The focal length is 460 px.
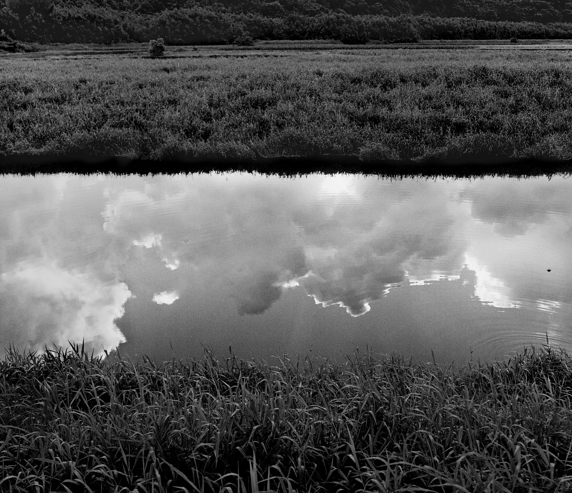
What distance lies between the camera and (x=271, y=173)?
1107 cm

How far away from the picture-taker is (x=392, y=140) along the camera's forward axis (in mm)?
12415

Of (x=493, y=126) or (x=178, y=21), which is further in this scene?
(x=178, y=21)

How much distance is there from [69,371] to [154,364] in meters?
0.78

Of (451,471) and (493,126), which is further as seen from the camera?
(493,126)

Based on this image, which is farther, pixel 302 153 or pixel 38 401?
pixel 302 153

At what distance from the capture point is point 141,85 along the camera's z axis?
18.8 metres

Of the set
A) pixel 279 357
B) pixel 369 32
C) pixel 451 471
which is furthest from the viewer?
pixel 369 32

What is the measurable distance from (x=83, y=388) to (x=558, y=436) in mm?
3651

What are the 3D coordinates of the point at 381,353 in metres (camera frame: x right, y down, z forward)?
(0.96, 1.07, 4.63)

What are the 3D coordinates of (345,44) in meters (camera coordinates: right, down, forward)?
(6.72, -22.57, 52.04)

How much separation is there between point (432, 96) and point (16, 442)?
1546cm

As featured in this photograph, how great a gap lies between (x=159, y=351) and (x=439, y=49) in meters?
40.7

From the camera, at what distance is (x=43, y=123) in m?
14.0

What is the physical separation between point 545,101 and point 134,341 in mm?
14883

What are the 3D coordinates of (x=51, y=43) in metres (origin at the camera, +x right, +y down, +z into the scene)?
(-35.48, -30.64, 70.16)

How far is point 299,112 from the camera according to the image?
14.2m

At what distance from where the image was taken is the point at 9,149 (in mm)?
12685

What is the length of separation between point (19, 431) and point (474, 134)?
12276 mm

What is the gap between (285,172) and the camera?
11.0 metres

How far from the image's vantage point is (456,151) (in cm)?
1189

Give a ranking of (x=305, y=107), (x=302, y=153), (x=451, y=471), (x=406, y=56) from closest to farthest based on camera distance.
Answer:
(x=451, y=471)
(x=302, y=153)
(x=305, y=107)
(x=406, y=56)

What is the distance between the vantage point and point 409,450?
3.02 metres
